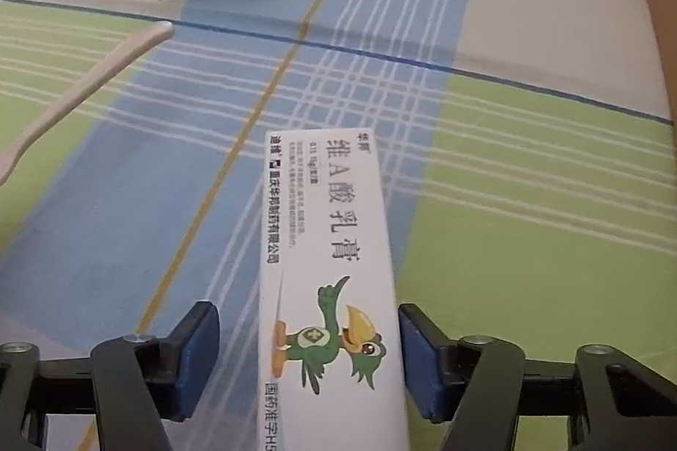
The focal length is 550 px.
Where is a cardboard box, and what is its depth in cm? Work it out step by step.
Position in the image: (331, 360)
Opposite edges: (259, 298), (394, 298)
Apparent size = 394 - 259 = 135 px
Actual size ~ 3.3 cm
Distance from the camera = focal length * actual size / apparent size = 550 * 3.3 / 135 = 13.4 cm
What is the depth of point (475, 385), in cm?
8.0
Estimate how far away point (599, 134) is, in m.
0.22
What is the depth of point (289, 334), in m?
0.13
